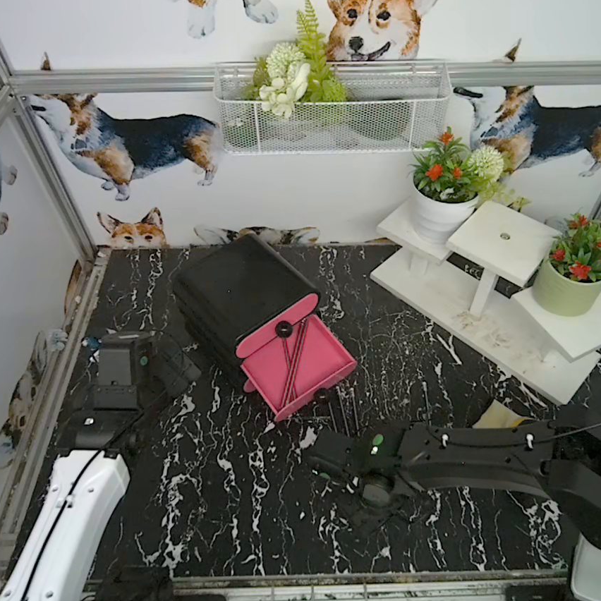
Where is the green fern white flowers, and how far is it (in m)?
(286, 75), 0.811 m
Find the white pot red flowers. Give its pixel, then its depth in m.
(448, 180), 0.921 m
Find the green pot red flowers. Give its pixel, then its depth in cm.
(571, 278), 83.3 cm
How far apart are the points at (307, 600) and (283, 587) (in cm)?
4.0
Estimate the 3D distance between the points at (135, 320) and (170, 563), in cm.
49.2
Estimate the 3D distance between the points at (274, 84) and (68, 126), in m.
0.468
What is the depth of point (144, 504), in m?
0.865
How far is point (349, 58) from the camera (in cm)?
94.7
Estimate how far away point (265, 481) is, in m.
0.887
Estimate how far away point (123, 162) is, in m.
1.096
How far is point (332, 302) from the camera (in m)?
1.134
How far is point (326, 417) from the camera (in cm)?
96.3
